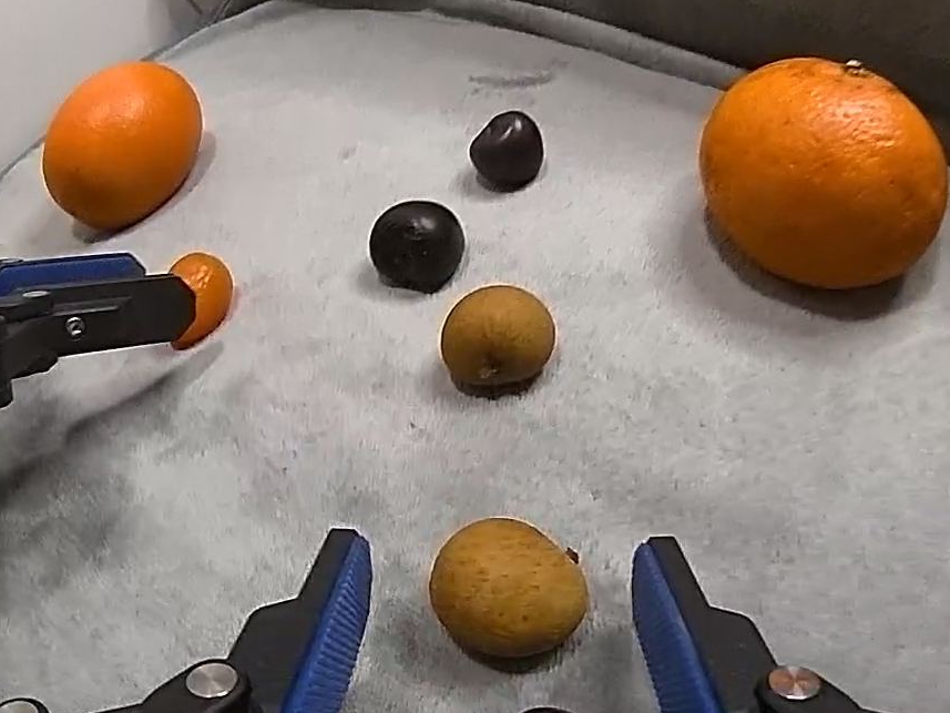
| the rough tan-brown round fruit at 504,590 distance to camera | 4.7 inches |
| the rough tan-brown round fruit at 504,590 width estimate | 1.1 inches |
